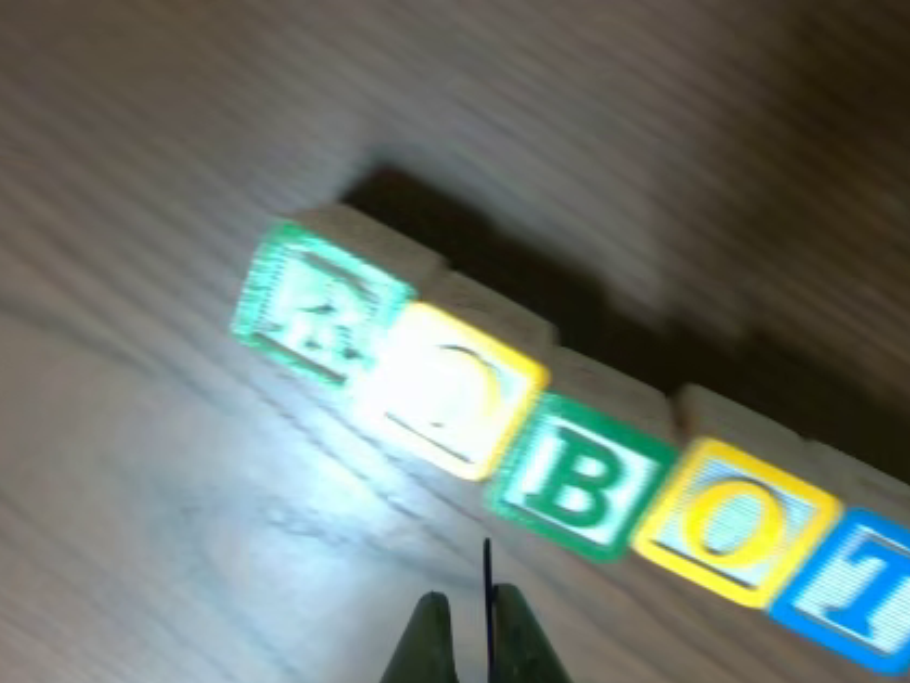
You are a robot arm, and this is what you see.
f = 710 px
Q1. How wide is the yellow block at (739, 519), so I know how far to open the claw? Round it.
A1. around 3 centimetres

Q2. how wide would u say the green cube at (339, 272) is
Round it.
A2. around 3 centimetres

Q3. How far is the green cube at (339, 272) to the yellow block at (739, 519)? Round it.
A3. around 9 centimetres

